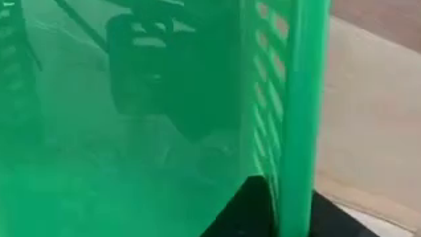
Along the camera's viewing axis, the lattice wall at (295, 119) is 6.8 centimeters out.
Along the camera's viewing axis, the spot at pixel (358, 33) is 11.5 centimeters out.
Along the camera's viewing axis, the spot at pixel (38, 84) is 14.9 centimeters out.
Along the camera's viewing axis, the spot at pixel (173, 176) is 15.0 centimeters out.
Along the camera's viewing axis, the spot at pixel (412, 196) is 13.1 centimeters out.
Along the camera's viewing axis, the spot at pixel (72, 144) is 15.5 centimeters out.
